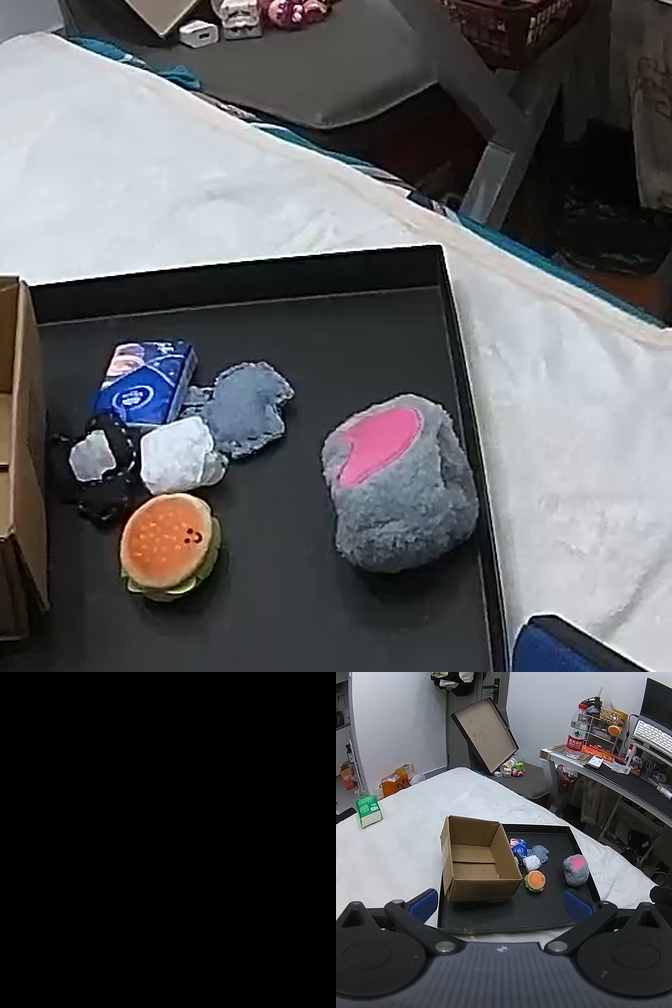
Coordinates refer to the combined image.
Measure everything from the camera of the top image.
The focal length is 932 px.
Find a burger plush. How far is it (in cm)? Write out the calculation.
Pixel: (171, 547)
Endpoints: (170, 493), (170, 601)
Size in the image = 601 - 493 = 108 px
Real size ≈ 5.4 cm
Distance = focal length × real size / size in the image = 932 × 5.4 / 108 = 46.6 cm
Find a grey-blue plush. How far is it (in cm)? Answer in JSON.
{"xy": [250, 404], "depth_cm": 50.6}
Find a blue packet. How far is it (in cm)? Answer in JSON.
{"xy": [150, 382], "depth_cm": 52.5}
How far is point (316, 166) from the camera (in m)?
0.663
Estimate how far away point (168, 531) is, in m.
0.442
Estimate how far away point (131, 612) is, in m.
0.448
